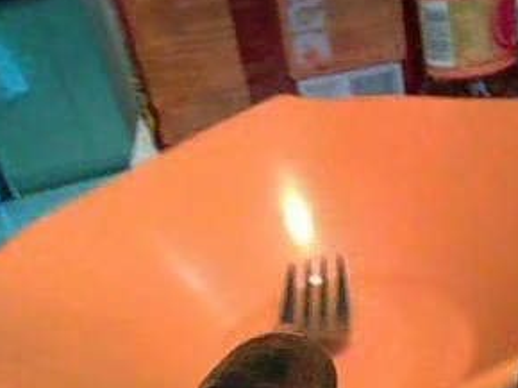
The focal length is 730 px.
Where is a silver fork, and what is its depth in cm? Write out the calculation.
Pixel: (315, 297)
Edge pixels: (283, 303), (349, 303)
Apparent size = 349 − 283 = 66 px
Actual size ≈ 2.3 cm
Distance from the camera = focal length × actual size / apparent size = 730 × 2.3 / 66 = 25.4 cm
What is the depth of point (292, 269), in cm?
26.3
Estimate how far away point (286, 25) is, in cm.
41.3
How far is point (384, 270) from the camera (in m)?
0.25
